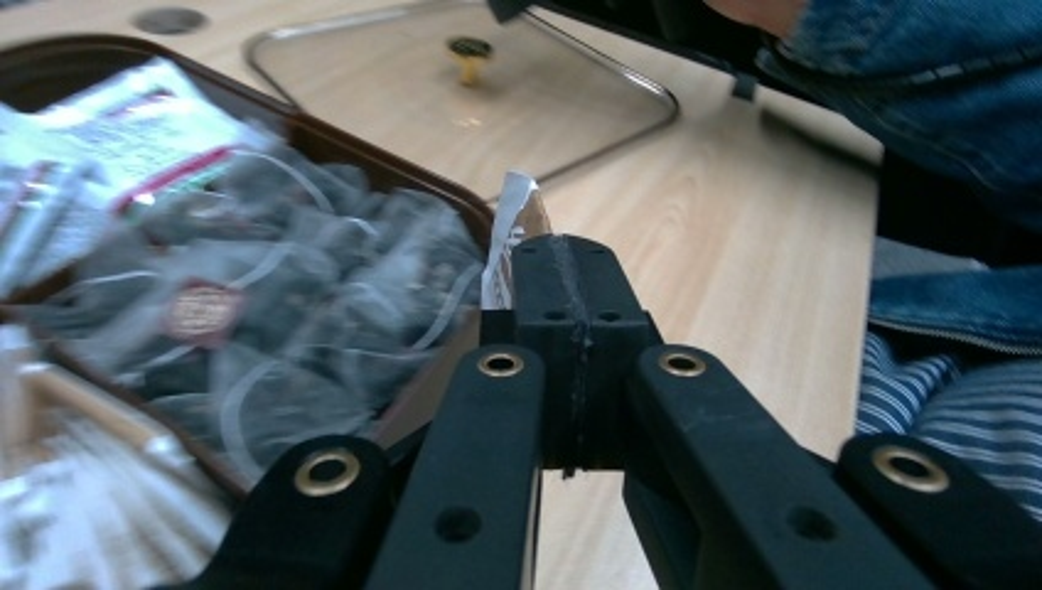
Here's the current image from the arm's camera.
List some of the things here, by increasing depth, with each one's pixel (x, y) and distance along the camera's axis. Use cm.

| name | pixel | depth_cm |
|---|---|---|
| clear plastic bag | [264, 406] | 14.9 |
| clear plastic bag | [207, 293] | 16.6 |
| clear plastic bag | [124, 266] | 17.1 |
| clear plastic bag | [391, 315] | 17.9 |
| clear plastic bag | [183, 217] | 19.1 |
| clear plastic bag | [352, 244] | 20.2 |
| clear plastic bag | [396, 215] | 20.7 |
| clear plastic bag | [283, 173] | 21.6 |
| brown plastic tray | [33, 74] | 24.1 |

